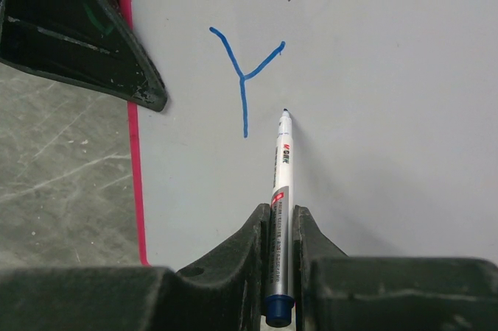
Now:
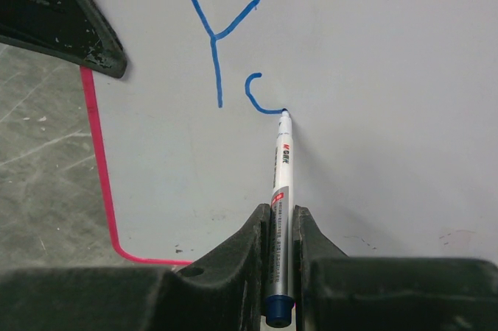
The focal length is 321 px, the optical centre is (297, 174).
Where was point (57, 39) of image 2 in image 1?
[112, 80]
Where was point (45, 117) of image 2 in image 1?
[87, 140]
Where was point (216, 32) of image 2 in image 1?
[245, 74]
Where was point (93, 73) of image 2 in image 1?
[138, 107]
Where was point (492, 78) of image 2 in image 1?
[496, 114]
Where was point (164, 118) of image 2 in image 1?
[196, 145]
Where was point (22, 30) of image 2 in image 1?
[86, 73]
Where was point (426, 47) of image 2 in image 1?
[432, 86]
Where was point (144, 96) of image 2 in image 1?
[180, 127]
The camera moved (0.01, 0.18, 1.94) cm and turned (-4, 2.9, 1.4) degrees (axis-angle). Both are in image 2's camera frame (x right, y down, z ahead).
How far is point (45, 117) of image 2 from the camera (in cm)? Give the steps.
In image 1: (87, 140)
Lens distortion: small
Corrected for the turn = (87, 140) rotated by (4, -2.9, -1.4) degrees = (60, 121)
Disparity in x = 60 - 45 = 15 px
Pixels from centre = 60 - 297 = -237 px
Depth = (focal length × move right - pixels from centre × move ahead) / disparity = (321 × 0.01 - (-237) × 1.94) / 15 = (3.21 - (-459.78)) / 15 = 462.99 / 15 = 30.9 cm
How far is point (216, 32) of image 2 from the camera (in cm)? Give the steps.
In image 1: (245, 74)
Lens distortion: small
Corrected for the turn = (245, 74) rotated by (4, -2.9, -1.4) degrees = (224, 49)
Disparity in y = 49 - 32 = 17 px
Pixels from centre = 49 - 174 = -125 px
Depth = (focal length × move down - pixels from centre × move ahead) / disparity = (321 × 0.18 - (-125) × 1.94) / 17 = (57.78 - (-242.5)) / 17 = 300.28 / 17 = 17.7 cm
